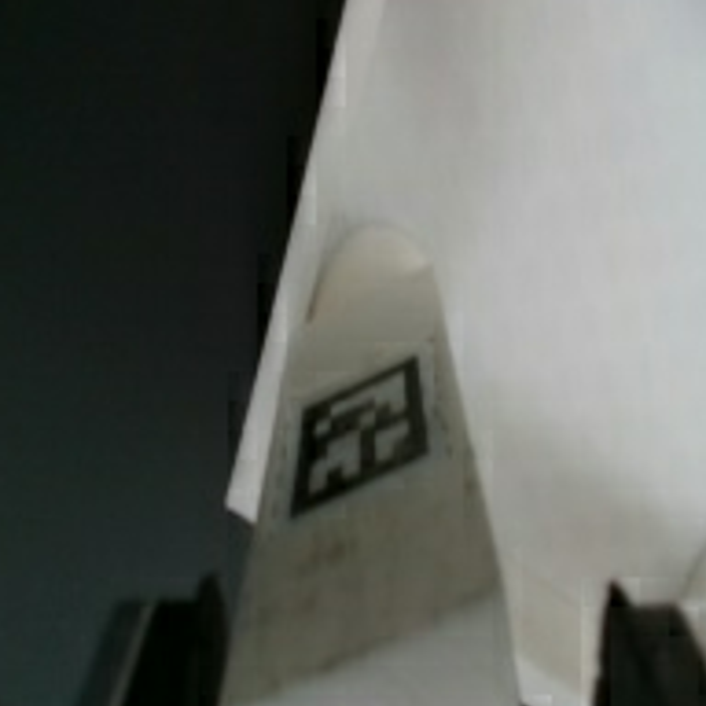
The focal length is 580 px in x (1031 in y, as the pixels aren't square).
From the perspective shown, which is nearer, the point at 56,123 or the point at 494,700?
the point at 494,700

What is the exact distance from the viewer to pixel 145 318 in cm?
15.2

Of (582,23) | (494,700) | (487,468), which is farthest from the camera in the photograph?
(487,468)

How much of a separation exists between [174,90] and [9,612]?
0.327ft

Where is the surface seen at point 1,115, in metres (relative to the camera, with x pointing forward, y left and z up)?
(0.141, 0.083, 0.032)

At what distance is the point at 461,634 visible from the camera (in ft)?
0.186

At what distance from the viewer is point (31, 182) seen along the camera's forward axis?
0.145 metres

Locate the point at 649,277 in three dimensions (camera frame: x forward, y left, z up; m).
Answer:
(0.145, -0.076, 0.011)

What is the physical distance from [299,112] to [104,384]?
0.066 metres

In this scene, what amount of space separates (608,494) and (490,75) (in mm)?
73

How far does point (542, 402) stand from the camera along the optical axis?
152 mm

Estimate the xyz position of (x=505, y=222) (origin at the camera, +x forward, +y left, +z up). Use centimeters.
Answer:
(14.3, -3.8, 1.8)

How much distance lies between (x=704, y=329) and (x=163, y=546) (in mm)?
149

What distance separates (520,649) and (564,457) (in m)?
0.034

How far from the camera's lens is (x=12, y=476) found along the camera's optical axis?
16.2 cm

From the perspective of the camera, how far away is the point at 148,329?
0.152m

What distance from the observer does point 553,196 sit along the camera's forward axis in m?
0.141

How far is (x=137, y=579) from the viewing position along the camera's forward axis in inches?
6.63

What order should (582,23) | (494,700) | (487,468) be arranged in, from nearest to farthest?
(494,700), (582,23), (487,468)

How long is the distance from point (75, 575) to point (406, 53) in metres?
0.122

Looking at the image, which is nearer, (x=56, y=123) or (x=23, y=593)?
(x=56, y=123)

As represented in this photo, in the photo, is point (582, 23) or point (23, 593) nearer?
point (582, 23)

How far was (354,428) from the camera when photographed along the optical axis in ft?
0.282
